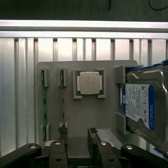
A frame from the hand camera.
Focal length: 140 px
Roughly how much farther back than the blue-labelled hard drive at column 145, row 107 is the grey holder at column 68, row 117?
Seen from the camera, the grey holder at column 68, row 117 lies further off than the blue-labelled hard drive at column 145, row 107 by about 8.4 cm.
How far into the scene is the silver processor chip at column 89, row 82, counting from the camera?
From where the picture was taken, the silver processor chip at column 89, row 82 is about 28.2 cm away.
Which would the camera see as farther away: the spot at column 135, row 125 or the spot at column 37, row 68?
For the spot at column 135, row 125 versus the spot at column 37, row 68, the deeper object is the spot at column 37, row 68.
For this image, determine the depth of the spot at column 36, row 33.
Relative to the camera, the spot at column 36, row 33 sits at a depth of 29.0 cm.
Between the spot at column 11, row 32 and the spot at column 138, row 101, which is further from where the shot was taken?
Of the spot at column 138, row 101 and the spot at column 11, row 32, the camera is farther from the spot at column 11, row 32.
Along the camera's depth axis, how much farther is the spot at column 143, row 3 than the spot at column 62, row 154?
Depth-wise, the spot at column 143, row 3 exceeds the spot at column 62, row 154 by 115.9 cm.
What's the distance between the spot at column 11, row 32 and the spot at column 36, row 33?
Measured in 3D, the distance from the spot at column 11, row 32 to the spot at column 36, row 33 is 5.1 cm.
